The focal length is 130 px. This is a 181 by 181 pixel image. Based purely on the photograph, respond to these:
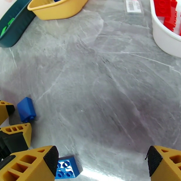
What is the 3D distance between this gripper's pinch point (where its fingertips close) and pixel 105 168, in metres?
0.100

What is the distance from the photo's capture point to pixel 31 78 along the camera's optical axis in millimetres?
244

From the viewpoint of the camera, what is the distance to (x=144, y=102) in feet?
0.572

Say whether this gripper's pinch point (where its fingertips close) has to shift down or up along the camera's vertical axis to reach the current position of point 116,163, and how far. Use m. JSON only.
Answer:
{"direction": "down", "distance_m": 0.059}

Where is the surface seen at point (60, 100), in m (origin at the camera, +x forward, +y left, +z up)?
(0.211, 0.051, -0.017)

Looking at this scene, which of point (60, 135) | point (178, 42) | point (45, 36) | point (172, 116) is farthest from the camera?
point (45, 36)

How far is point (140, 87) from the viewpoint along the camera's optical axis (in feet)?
0.597

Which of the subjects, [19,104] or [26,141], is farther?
[19,104]

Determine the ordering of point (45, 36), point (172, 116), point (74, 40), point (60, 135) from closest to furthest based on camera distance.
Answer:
point (172, 116) < point (60, 135) < point (74, 40) < point (45, 36)

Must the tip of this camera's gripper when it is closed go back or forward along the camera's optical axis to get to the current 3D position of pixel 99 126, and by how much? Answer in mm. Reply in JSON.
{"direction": "forward", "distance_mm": 93}

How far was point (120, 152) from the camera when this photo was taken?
164mm

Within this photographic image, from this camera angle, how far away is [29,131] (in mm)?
181

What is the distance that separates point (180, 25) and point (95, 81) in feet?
0.732

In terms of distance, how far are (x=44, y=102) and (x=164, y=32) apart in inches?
8.93

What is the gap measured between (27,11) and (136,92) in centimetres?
36.4

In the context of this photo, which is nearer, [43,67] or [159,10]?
[159,10]

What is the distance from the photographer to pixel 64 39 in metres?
0.249

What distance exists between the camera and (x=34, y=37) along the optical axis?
28.5cm

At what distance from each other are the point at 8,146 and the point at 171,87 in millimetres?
265

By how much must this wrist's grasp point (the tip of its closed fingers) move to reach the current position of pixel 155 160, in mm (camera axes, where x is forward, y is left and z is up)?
(-17, -37, -3)

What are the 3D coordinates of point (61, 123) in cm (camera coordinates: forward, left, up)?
(19.9, 4.8, -5.5)

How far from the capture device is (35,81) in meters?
0.238

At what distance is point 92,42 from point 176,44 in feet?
0.494

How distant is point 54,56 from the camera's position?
0.798 feet

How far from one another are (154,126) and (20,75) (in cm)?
29.1

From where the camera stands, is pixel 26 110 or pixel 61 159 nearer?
pixel 61 159

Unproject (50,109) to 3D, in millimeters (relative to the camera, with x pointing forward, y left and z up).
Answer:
(212, 72, -33)
